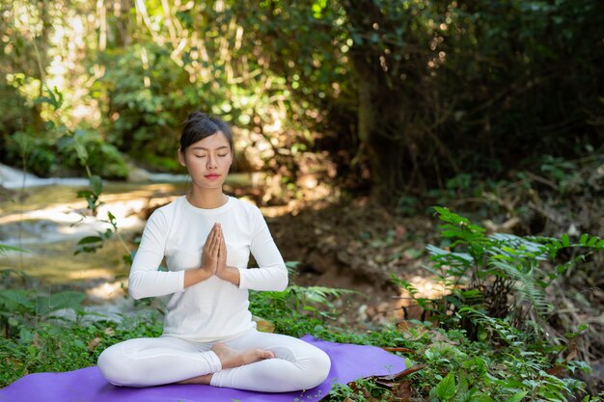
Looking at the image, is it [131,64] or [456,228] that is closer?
[456,228]

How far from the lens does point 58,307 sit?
3.66 metres

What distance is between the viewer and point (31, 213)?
305 inches

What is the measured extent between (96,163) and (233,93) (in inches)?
178

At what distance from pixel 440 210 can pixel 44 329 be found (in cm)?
216

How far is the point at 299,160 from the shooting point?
25.0 feet

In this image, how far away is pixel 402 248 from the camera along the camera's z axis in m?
6.01

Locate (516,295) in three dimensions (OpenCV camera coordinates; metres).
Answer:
(1.27, 0.56, 3.84)

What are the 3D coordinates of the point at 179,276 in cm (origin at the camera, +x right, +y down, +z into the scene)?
(-50, 31, 264)

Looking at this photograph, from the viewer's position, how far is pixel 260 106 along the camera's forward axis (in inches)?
292

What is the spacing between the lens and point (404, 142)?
6984 mm

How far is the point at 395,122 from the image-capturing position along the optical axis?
698 cm

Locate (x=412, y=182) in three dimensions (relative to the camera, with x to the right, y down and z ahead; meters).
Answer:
(1.23, -0.20, 7.23)

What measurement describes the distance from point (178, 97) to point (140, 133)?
255 cm

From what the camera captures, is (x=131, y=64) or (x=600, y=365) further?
(x=131, y=64)

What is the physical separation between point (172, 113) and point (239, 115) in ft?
16.7

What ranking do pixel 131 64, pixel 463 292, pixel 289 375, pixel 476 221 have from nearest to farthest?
pixel 289 375
pixel 463 292
pixel 476 221
pixel 131 64

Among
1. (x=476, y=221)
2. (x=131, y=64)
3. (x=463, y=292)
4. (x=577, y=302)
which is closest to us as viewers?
(x=463, y=292)

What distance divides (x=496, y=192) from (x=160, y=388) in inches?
173

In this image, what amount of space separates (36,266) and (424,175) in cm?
414

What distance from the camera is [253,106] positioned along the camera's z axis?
726 centimetres

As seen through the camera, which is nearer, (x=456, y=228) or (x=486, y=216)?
(x=456, y=228)

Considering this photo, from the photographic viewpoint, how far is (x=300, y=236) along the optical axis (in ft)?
21.3
